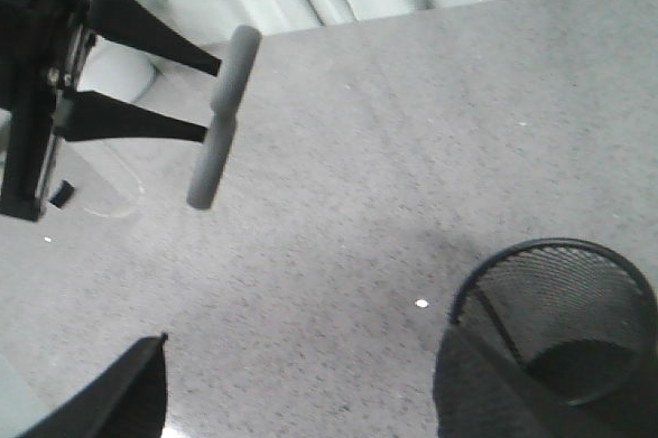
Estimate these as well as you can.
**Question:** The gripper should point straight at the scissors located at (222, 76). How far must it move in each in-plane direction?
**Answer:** 3.3cm left, then 4.7cm up.

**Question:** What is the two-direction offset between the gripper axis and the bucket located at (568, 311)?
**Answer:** 14.9cm right, then 8.3cm down.

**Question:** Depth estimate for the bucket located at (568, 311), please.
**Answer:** 30.6cm.

